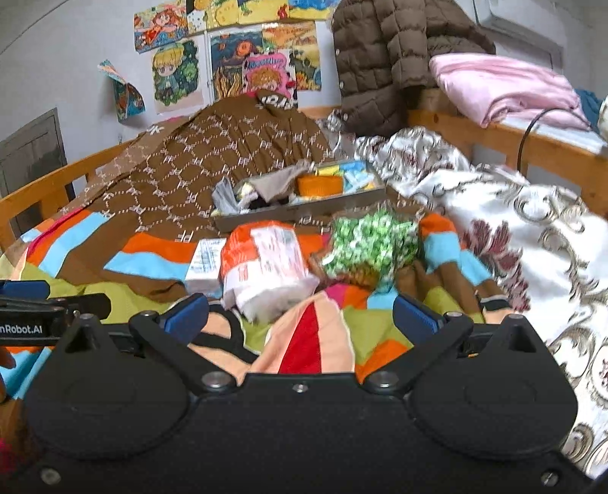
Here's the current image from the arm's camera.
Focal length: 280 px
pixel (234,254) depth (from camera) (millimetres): 274
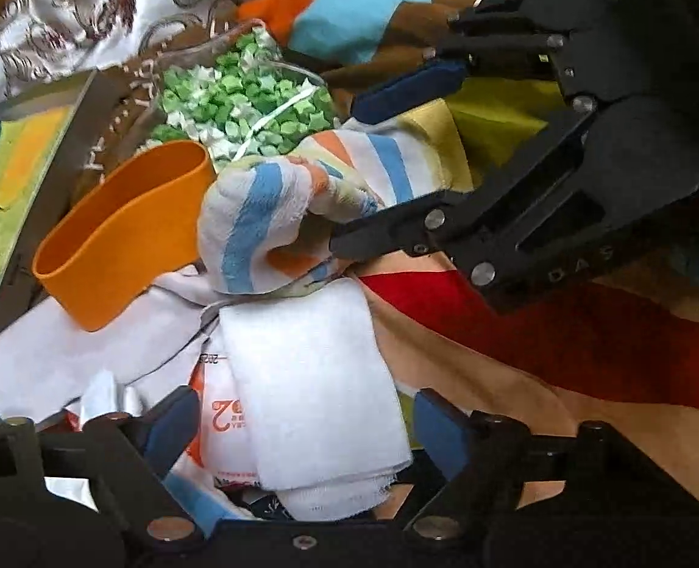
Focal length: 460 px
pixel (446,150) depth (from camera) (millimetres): 237
